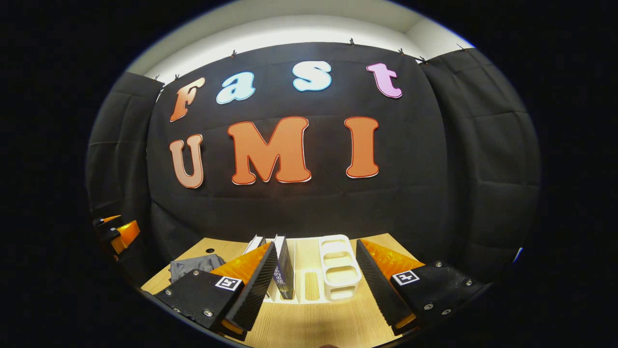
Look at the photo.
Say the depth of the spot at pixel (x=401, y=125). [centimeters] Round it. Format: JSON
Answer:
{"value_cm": 68}
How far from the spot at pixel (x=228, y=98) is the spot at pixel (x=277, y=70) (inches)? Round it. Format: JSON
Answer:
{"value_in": 13}
